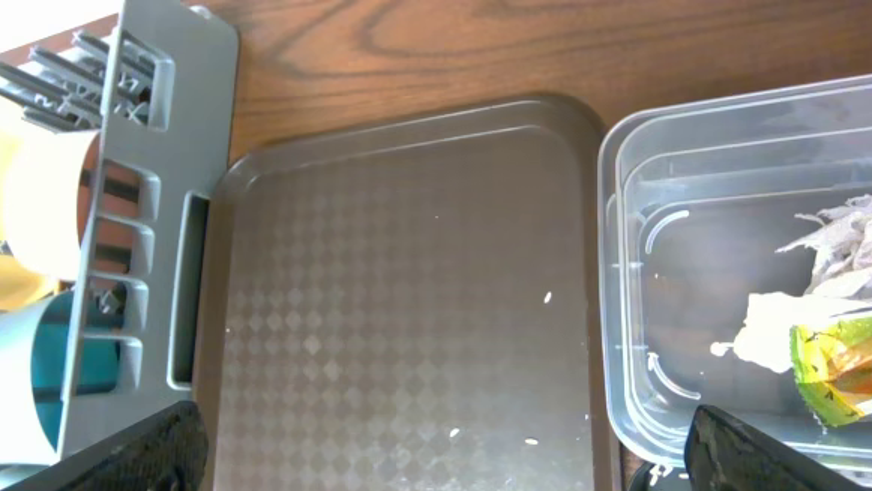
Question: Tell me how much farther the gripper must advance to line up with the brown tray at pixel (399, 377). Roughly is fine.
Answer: 19 cm.

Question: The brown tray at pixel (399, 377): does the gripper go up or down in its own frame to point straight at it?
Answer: The gripper should go down.

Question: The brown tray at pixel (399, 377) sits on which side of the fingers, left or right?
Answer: It's left for the brown tray at pixel (399, 377).

